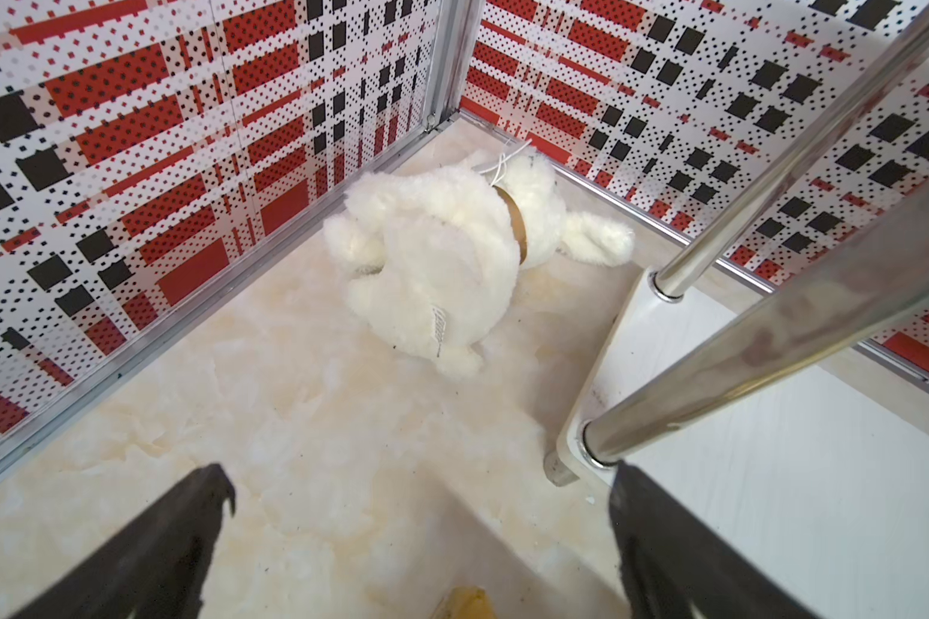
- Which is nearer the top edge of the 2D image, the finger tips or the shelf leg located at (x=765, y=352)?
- The shelf leg located at (x=765, y=352)
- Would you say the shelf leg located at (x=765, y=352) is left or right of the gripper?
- Right
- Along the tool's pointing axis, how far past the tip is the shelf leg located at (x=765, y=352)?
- Approximately 6.4 cm
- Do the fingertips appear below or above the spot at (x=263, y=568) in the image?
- Above
